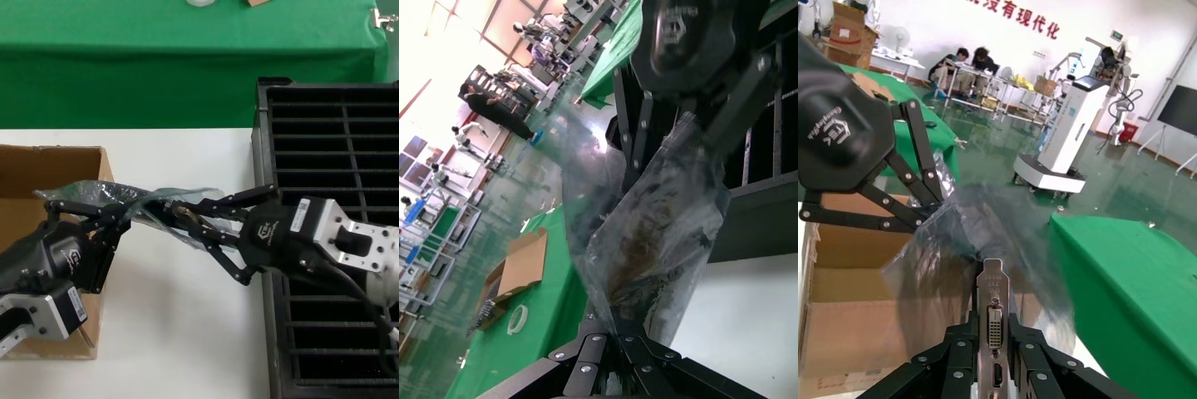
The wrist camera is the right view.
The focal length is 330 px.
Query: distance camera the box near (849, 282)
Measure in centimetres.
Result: about 54.7 centimetres
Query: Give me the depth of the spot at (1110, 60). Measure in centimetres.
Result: about 324.4 centimetres
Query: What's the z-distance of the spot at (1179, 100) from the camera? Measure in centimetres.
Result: about 671.8 centimetres
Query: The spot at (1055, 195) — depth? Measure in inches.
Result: about 134.8 inches
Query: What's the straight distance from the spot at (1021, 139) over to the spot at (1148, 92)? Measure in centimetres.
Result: about 362.5 centimetres
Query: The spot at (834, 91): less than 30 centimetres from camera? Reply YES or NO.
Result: YES
